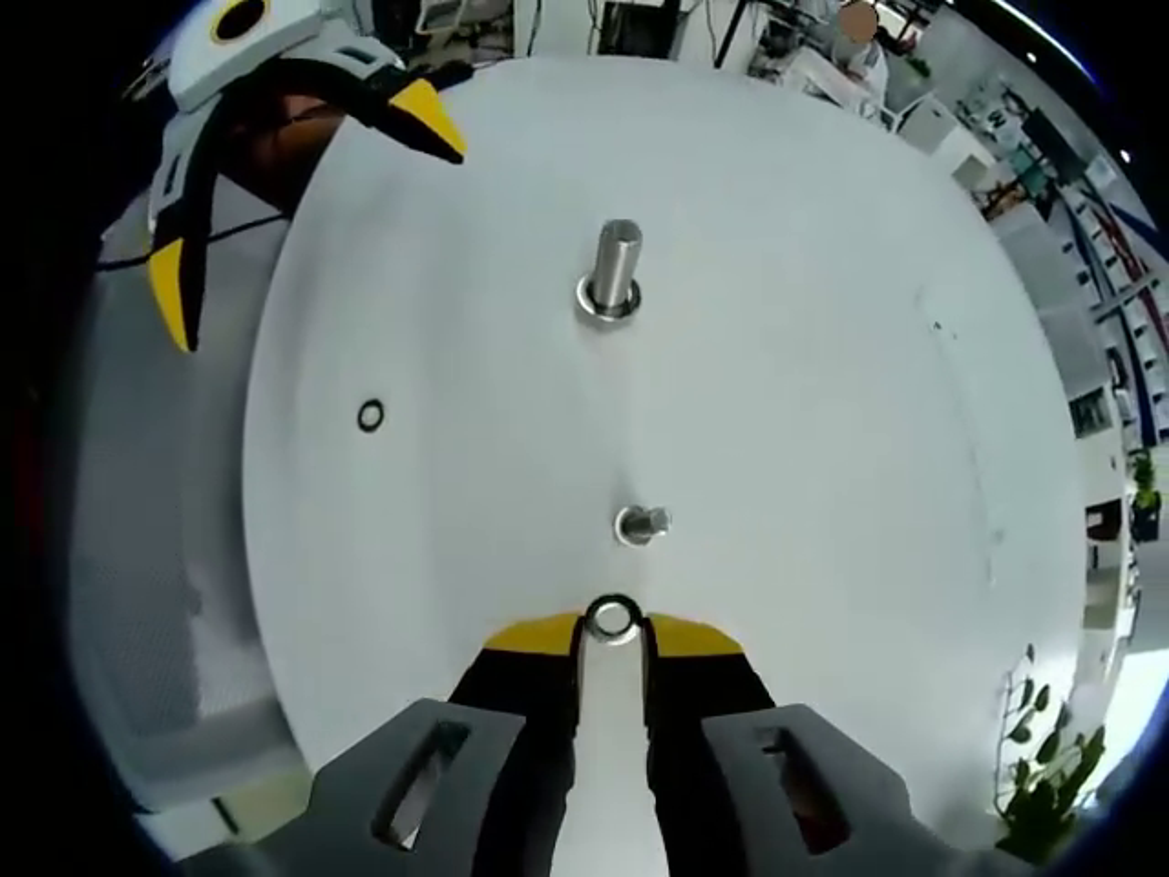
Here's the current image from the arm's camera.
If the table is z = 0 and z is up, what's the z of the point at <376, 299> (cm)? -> Approx. 0.0 centimeters.
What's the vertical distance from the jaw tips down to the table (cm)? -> Approx. 5.4 centimeters.
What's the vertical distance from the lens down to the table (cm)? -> Approx. 18.9 centimeters.
